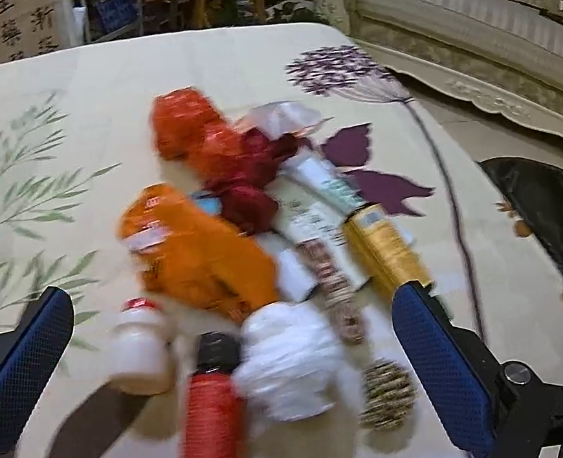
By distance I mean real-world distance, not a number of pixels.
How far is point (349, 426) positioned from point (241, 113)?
23.8cm

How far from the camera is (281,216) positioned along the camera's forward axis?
21.8 centimetres

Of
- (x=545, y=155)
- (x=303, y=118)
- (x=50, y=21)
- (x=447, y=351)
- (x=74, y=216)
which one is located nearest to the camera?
(x=447, y=351)

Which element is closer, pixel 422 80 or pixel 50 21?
pixel 50 21

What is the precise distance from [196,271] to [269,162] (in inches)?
3.03

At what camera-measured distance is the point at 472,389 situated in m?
0.07

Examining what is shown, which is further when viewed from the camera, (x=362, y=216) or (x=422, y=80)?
(x=422, y=80)

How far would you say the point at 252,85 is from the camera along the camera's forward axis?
33.3 centimetres

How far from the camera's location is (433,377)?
0.297 feet

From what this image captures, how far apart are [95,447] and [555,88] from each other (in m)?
1.71

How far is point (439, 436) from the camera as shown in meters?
0.15

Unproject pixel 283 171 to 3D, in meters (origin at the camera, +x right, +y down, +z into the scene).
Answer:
(0.001, -0.034, 0.234)

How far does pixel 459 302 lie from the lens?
0.20 metres

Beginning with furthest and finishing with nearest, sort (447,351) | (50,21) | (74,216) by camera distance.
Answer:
(50,21)
(74,216)
(447,351)

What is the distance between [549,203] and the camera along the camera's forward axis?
1.382 feet

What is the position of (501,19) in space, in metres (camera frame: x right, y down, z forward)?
(0.871, -0.750, 1.186)

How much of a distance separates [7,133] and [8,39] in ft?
2.48

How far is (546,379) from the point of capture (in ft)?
0.53

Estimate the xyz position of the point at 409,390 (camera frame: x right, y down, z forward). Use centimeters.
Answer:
(5.4, 6.8, 15.0)

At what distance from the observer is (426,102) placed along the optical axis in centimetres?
154.7

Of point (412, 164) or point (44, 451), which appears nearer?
point (44, 451)

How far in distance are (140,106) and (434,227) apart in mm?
245

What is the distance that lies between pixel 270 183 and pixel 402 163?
0.10 m
